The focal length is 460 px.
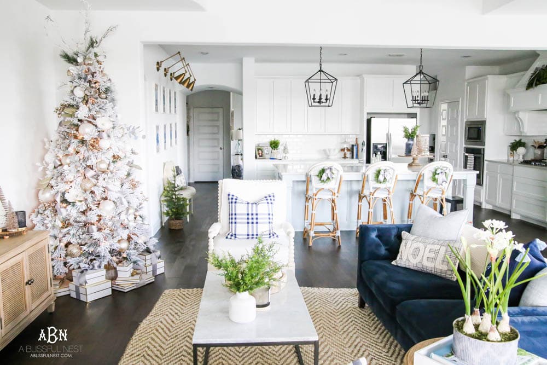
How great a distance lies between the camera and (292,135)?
29.0 ft

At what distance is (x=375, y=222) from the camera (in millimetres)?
6309

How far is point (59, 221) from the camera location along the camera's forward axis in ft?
13.2

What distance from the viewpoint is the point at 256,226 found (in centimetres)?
420

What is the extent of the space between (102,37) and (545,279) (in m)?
4.21

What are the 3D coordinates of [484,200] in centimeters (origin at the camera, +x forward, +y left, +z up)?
(837, -387, -33)

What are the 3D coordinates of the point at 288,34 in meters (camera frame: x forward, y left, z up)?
(4.96, -0.16, 1.61)

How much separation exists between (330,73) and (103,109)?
570 centimetres

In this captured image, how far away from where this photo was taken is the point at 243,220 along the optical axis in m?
4.20

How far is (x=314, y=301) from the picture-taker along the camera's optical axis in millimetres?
3865

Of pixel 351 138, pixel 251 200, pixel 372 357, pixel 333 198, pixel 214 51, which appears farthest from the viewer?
pixel 351 138

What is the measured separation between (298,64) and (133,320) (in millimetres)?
6425

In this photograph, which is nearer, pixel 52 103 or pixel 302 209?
pixel 52 103

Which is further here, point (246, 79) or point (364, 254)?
point (246, 79)

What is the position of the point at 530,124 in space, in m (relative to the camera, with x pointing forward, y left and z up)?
(7.61, -4.28, 0.97)

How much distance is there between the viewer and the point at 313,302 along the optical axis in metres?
3.85

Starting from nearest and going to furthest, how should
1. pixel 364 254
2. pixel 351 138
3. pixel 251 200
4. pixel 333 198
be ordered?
1. pixel 364 254
2. pixel 251 200
3. pixel 333 198
4. pixel 351 138

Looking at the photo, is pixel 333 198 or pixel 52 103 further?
pixel 333 198

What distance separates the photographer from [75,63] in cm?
411

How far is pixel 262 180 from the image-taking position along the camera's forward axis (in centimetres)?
454

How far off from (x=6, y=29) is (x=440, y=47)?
4.32 metres

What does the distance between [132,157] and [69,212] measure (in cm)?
84

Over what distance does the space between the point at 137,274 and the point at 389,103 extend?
605 centimetres
